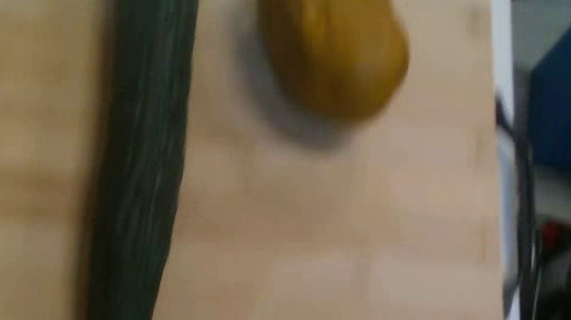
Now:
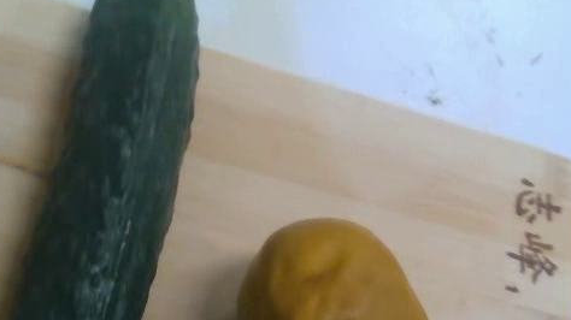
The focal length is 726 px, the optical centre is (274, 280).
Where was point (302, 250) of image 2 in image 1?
out of view
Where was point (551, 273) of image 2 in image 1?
out of view
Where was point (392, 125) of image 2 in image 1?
out of view
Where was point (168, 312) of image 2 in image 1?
[207, 34]
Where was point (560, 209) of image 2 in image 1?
out of view
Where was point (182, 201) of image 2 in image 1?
out of view
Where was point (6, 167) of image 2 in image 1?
out of view
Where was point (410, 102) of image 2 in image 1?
out of view
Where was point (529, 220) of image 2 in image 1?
out of view
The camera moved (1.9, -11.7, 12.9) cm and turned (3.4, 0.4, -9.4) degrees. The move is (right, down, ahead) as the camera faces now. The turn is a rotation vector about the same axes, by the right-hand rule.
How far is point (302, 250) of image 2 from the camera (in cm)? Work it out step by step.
Match in image 1: out of view, so can't triangulate
Depth by eye ≈ 21.1 cm
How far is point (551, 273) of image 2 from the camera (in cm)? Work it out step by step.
Match in image 1: out of view, so can't triangulate
Depth by eye ≈ 28.8 cm
